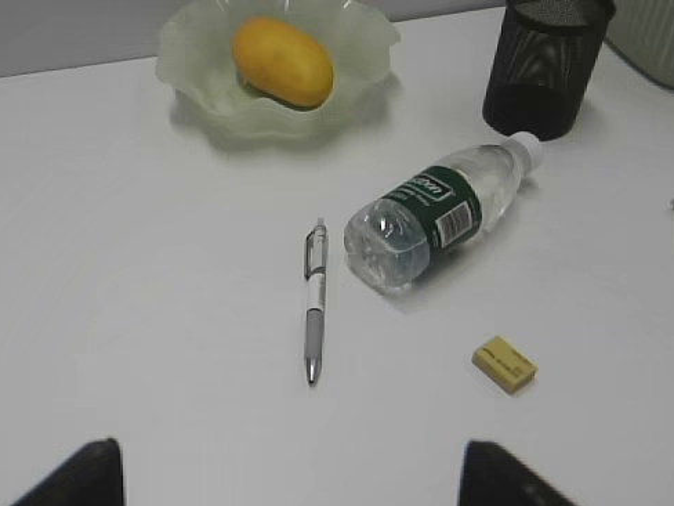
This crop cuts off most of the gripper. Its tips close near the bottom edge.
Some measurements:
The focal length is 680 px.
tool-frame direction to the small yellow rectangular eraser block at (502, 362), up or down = down
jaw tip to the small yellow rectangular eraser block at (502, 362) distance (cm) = 32.6
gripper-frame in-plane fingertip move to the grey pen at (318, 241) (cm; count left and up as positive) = -2.7, -5.9
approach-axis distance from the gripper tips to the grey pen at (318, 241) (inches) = 14.8
